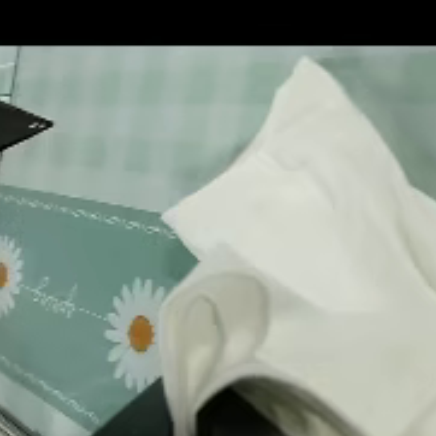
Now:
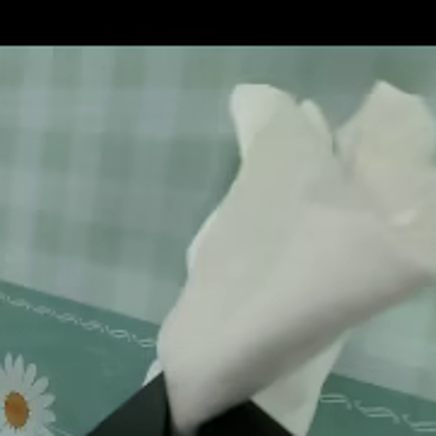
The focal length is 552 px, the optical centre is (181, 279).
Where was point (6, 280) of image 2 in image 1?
[146, 208]
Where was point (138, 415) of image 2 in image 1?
on the gripper
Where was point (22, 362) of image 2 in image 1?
[152, 288]
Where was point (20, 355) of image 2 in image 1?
[151, 281]
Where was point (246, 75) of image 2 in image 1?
out of view
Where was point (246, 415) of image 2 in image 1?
on the gripper
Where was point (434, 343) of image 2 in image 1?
out of view
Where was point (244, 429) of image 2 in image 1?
on the gripper
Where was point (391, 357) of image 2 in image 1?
out of view
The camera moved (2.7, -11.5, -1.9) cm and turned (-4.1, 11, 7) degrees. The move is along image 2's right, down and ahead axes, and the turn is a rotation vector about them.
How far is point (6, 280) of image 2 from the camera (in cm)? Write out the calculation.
Same point in image 1: (146, 208)
Lens distortion: small
Without the rotation = (146, 208) rotated by (4.1, -11, -7) degrees = (25, 176)
Parallax in y = 176 - 280 = -104 px
Pixels from centre = 176 - 279 = -103 px
Depth = (focal length · move down - pixels from centre · move ahead) / parallax = (552 · (-11.5) - (-103) · (-1.9)) / (-104) = (-6348 - 195.7) / (-104) = -6543.7 / (-104) = 62.9 cm
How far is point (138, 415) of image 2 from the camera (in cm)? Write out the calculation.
Same point in image 1: it moves with the camera, so can't triangulate
Estimated depth ≈ 15.2 cm
